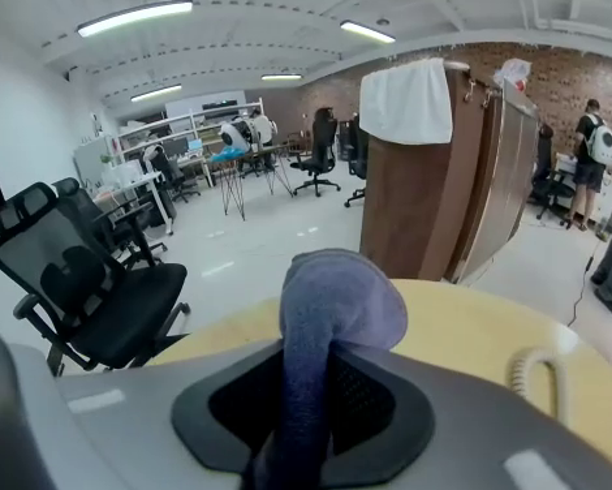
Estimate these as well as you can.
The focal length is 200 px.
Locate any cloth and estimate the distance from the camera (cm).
(x=339, y=296), 10 cm
